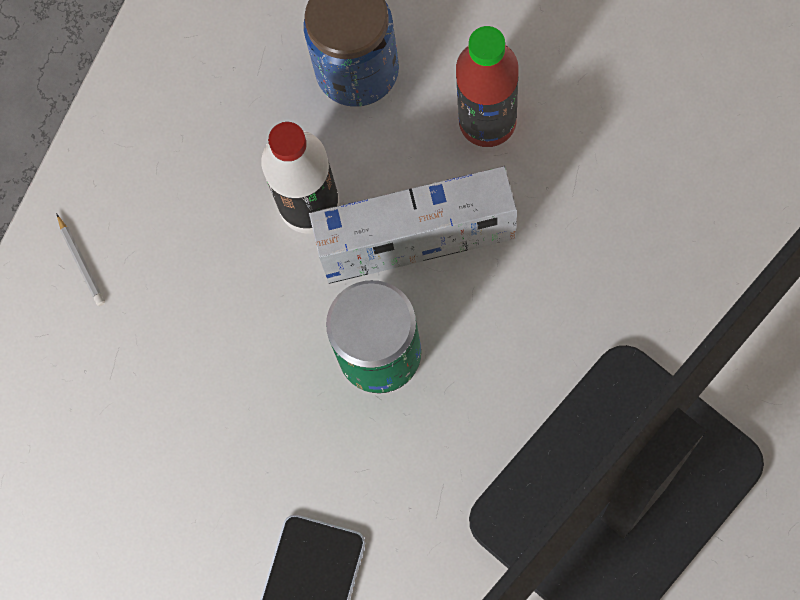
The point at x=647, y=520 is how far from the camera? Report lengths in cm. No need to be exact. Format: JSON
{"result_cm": 132}
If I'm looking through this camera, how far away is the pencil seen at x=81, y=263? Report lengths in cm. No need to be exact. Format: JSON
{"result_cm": 141}
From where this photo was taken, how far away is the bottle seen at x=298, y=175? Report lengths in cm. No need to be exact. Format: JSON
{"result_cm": 129}
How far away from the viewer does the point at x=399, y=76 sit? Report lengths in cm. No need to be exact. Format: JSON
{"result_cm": 145}
